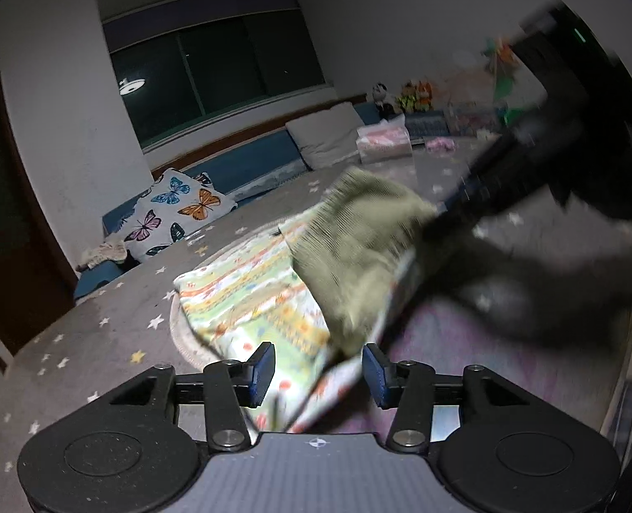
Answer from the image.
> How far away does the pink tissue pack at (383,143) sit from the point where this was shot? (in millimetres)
about 638 mm
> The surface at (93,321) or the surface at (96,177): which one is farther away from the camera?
the surface at (96,177)
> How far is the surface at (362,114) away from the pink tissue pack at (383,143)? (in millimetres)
about 1880 mm
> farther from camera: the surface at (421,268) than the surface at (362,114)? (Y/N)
N
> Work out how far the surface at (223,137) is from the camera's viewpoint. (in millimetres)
about 2164 mm
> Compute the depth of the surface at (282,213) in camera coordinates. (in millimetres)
about 530 mm
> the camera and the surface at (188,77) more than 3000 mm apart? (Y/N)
N
